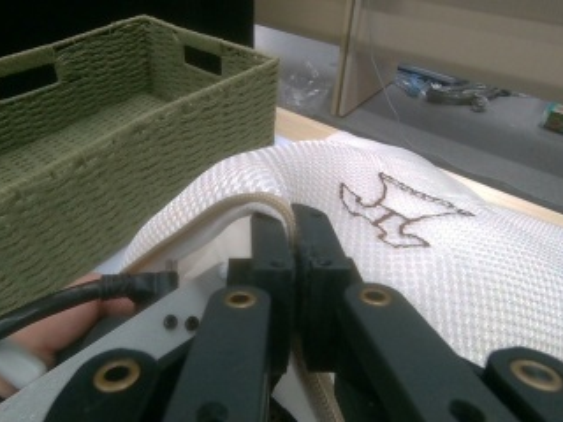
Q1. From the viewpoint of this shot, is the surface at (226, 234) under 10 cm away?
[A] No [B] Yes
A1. A

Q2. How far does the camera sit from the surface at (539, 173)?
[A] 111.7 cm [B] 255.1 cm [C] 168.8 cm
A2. C

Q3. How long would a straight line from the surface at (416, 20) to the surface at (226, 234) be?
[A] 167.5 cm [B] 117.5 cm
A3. A

